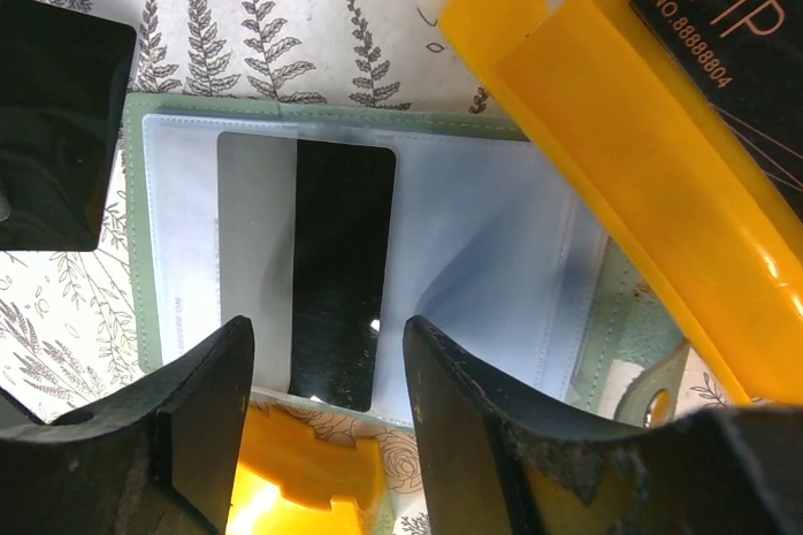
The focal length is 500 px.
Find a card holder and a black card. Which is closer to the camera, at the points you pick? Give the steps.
Card holder: at (496, 238), depth ≈ 13.8 cm
Black card: at (733, 28), depth ≈ 10.2 cm
Depths: 10.2 < 13.8
Closer: black card
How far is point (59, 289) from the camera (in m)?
0.20
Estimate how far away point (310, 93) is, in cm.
14.5
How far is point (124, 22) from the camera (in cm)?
15.7
